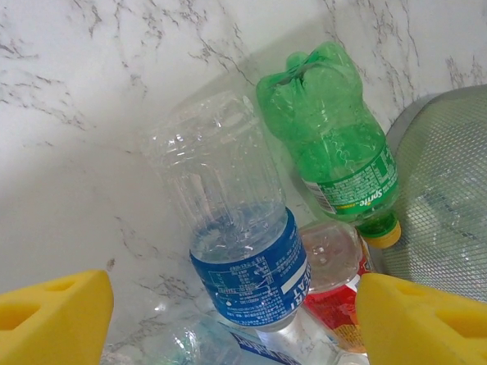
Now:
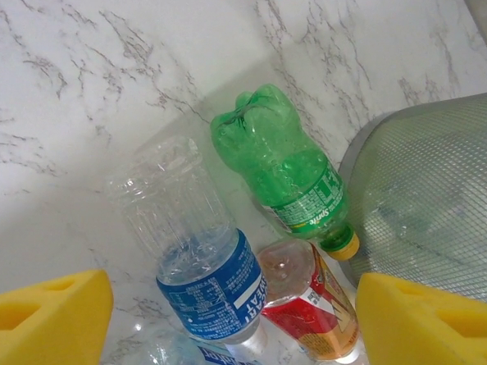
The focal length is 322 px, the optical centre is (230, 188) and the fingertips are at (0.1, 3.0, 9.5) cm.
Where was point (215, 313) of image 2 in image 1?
[259, 297]
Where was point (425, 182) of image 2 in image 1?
[482, 170]
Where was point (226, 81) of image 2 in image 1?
[275, 39]
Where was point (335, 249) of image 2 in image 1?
[376, 236]
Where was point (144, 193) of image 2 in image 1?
[196, 151]
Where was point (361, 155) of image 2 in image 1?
[407, 136]
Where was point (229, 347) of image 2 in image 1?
[263, 334]
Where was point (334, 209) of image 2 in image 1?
[388, 191]
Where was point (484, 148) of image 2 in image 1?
out of view
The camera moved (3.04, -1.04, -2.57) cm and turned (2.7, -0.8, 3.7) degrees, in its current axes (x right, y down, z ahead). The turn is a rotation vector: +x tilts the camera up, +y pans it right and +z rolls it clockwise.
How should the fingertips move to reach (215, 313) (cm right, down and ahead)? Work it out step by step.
Same point in image 1: (259, 297)
Lens distortion: small
Without the rotation = (259, 297) rotated by (-2.7, 0.8, -3.7) degrees = (272, 312)
Shift in x = 272 - 215 = 57 px
Pixels from centre = 272 - 230 = 42 px
Depth = (focal length * move right - pixels from centre * move ahead) / shift = (322 * 3.04 - 42 * (-2.57)) / 57 = (978.88 - (-107.94)) / 57 = 1086.82 / 57 = 19.1 cm
Right of the camera = (x - centre x) * depth / focal length = (215 - 230) * 19.1 / 322 = -0.9 cm
Down from the camera = (y - centre y) * depth / focal length = (313 - 188) * 19.1 / 322 = 7.4 cm
Offset = (right, down, depth) - fingertips = (-0.9, 7.4, 19.1) - (0.1, 3.0, 9.5) = (-1.0, 4.4, 9.6) cm
Between the fingers? no
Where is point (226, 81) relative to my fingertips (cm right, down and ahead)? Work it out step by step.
Same point in image 1: (275, 39)
Lens distortion: small
Without the rotation = (275, 39) rotated by (-2.7, 0.8, -3.7) degrees = (270, 54)
Shift in x = 270 - 226 = 44 px
Pixels from centre = 270 - 230 = 40 px
Depth = (focal length * move right - pixels from centre * move ahead) / shift = (322 * 3.04 - 40 * (-2.57)) / 44 = (978.88 - (-102.8)) / 44 = 1081.68 / 44 = 24.6 cm
Right of the camera = (x - centre x) * depth / focal length = (226 - 230) * 24.6 / 322 = -0.3 cm
Down from the camera = (y - centre y) * depth / focal length = (81 - 188) * 24.6 / 322 = -8.2 cm
Offset = (right, down, depth) - fingertips = (-0.3, -8.2, 24.6) - (0.1, 3.0, 9.5) = (-0.4, -11.2, 15.1) cm
Between the fingers? no
